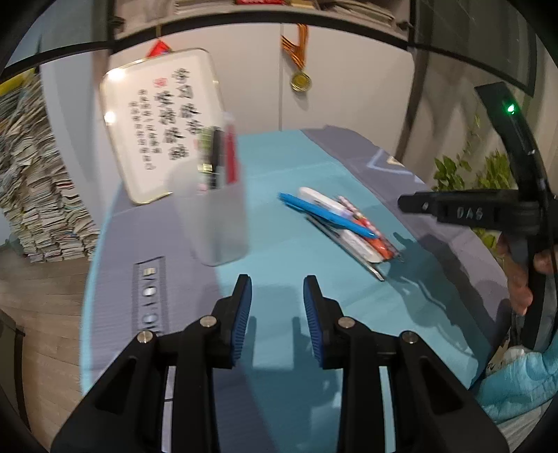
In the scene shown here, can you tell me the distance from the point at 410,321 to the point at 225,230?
0.205 meters

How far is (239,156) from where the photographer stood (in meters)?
0.390

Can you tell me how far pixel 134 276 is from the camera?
0.201 m

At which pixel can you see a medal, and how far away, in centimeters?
(301, 82), 53.6 centimeters

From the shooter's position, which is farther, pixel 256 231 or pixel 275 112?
pixel 275 112

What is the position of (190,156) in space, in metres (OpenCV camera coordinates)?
(-0.144, -0.113, 0.308)

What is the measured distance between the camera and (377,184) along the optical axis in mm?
338

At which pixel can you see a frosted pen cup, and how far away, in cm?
[216, 223], 18.0 cm

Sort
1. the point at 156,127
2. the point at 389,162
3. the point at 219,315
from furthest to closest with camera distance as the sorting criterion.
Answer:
the point at 389,162
the point at 156,127
the point at 219,315

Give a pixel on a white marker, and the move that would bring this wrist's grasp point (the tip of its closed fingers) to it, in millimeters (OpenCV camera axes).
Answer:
(324, 202), offset (56, -66, 132)

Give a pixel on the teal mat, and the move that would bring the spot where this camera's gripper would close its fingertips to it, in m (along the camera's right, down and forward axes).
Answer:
(279, 167), offset (-0.001, -0.138, 0.229)

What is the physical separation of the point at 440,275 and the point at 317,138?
15.13 inches

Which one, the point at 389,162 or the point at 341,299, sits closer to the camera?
the point at 341,299

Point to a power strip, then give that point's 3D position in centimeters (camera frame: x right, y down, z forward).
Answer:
[150, 296], at (-13.6, 7.3, 18.6)

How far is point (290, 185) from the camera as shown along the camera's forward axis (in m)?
0.324

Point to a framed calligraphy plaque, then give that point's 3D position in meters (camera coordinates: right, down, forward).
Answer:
(160, 125), at (-0.186, -0.158, 0.268)

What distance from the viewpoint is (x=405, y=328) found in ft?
0.548

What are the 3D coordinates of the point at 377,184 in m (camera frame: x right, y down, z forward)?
(0.168, -0.074, 0.337)

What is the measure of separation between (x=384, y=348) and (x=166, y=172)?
34.3 cm

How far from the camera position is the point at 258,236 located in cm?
25.1

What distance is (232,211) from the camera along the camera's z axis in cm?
18.2

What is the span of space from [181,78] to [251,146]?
206 mm

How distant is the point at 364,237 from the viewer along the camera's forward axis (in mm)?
239
